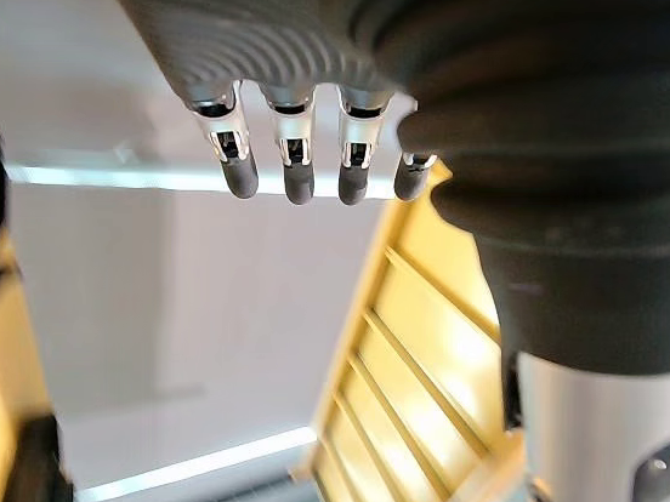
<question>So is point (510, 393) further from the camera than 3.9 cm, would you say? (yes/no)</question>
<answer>Yes</answer>
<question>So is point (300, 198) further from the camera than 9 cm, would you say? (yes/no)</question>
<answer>Yes</answer>
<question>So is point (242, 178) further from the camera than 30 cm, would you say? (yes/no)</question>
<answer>No</answer>
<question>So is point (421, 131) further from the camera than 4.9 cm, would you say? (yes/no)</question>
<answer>Yes</answer>
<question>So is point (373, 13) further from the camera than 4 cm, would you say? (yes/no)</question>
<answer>Yes</answer>
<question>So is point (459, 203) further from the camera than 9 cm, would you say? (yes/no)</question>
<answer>No</answer>
